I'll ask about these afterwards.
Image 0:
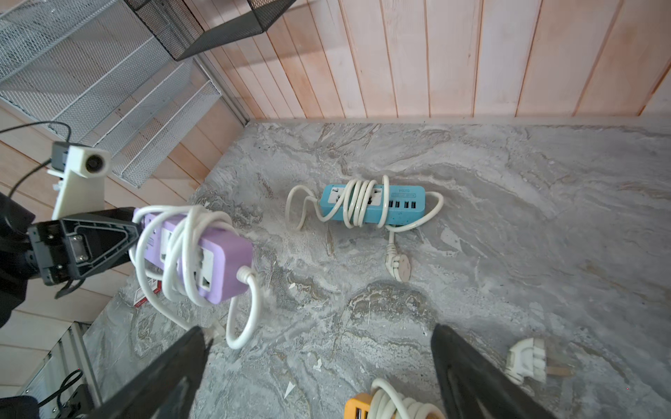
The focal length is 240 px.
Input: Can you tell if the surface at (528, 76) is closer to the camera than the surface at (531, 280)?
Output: no
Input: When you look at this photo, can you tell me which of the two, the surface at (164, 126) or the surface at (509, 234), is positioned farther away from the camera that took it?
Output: the surface at (164, 126)
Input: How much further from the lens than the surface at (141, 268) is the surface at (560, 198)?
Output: around 6.2 centimetres
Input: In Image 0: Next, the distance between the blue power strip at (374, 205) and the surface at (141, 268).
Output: around 29.7 centimetres
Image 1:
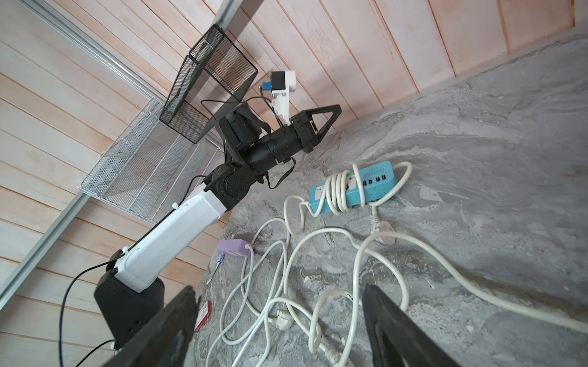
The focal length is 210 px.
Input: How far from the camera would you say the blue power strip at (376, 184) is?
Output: around 34.4 centimetres
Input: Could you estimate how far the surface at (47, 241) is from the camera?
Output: around 55.5 centimetres
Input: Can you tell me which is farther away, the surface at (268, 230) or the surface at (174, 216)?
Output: the surface at (268, 230)
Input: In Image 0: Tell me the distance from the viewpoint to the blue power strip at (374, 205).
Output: around 35.6 centimetres
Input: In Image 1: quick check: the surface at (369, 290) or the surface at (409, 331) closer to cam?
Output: the surface at (409, 331)
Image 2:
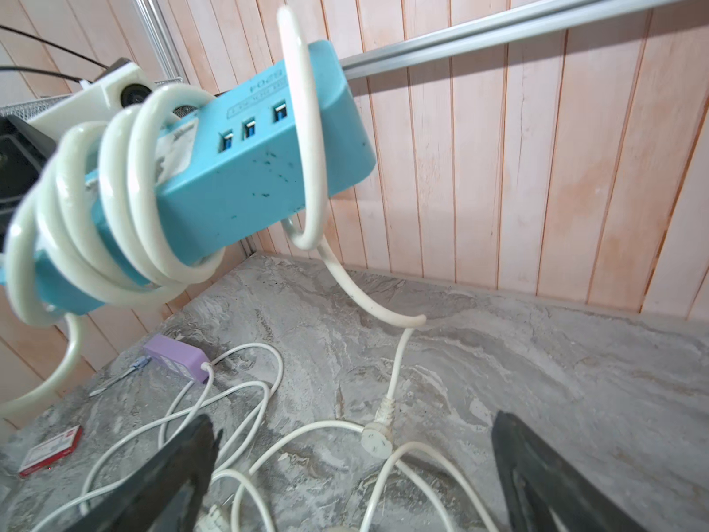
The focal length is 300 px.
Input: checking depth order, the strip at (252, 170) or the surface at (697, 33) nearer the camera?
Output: the strip at (252, 170)
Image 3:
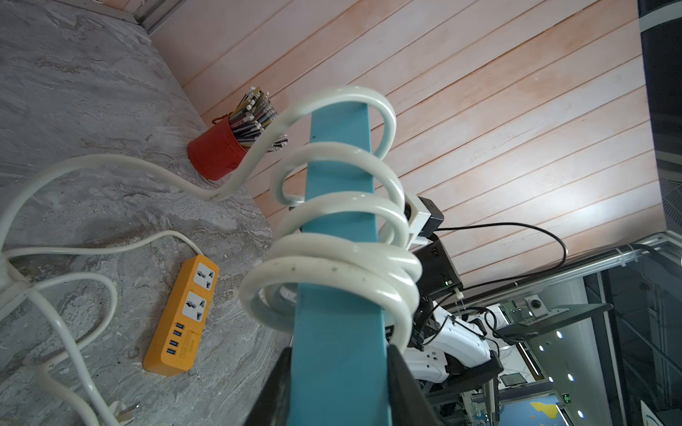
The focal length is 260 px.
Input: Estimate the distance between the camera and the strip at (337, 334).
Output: around 8.5 centimetres
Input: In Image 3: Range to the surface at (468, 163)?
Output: around 66.5 centimetres
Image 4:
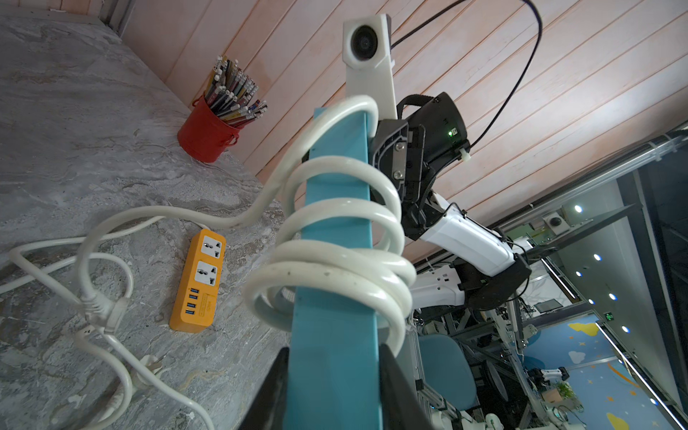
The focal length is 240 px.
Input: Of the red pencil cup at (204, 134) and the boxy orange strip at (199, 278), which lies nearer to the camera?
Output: the boxy orange strip
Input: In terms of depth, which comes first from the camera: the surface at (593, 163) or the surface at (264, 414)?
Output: the surface at (264, 414)
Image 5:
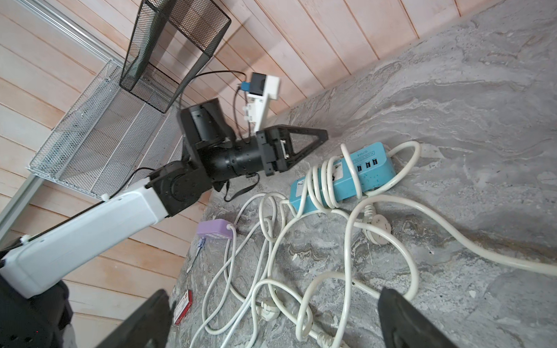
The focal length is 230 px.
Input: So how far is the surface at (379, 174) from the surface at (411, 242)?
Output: around 8.8 centimetres
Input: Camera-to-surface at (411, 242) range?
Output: around 28.1 centimetres
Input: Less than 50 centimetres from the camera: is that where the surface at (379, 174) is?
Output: yes
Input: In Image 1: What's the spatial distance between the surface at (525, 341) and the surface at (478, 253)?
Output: around 7.9 centimetres
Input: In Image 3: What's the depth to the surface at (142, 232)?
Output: around 38.9 centimetres
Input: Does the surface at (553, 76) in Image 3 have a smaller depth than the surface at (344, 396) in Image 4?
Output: no
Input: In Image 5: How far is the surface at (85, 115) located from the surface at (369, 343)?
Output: around 77.0 centimetres
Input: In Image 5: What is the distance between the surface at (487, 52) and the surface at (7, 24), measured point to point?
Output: around 108.5 centimetres
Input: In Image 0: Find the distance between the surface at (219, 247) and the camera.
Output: around 18.7 centimetres
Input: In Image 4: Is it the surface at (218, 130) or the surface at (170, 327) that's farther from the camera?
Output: the surface at (218, 130)
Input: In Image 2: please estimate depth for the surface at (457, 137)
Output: around 48.7 centimetres
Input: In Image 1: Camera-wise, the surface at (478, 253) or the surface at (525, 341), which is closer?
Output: the surface at (525, 341)
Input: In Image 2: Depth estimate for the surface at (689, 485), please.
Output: around 27.7 centimetres
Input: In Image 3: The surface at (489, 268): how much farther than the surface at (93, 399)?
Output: around 50.1 centimetres
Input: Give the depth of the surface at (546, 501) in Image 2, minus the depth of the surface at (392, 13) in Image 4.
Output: -45.5 centimetres
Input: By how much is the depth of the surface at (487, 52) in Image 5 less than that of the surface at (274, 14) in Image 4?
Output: 22.9 centimetres
